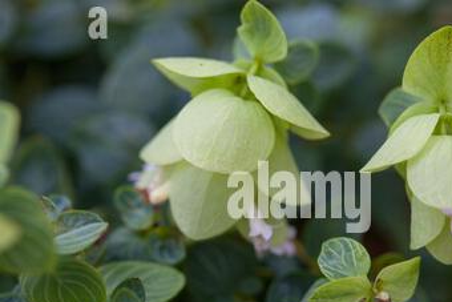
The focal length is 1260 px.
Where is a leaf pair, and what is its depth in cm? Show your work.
Location: (356, 282)
Edges: (310, 290), (416, 280)
Span in pixels = √((416 − 310)² + (290 − 280)²) = 106 px
True span ≈ 2.1 cm
Distance = focal length × true span ÷ span in pixels = 1260 × 2.1 ÷ 106 = 25.0 cm
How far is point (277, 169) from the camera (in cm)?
26.6
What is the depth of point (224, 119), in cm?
25.4
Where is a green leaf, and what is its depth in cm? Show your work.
Location: (224, 132)
Edges: (174, 127), (273, 139)
Span in pixels = √((273 − 174)² + (139 − 127)²) = 100 px
True span ≈ 2.0 cm
Distance = focal length × true span ÷ span in pixels = 1260 × 2.0 ÷ 100 = 25.2 cm
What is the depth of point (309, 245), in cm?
31.4
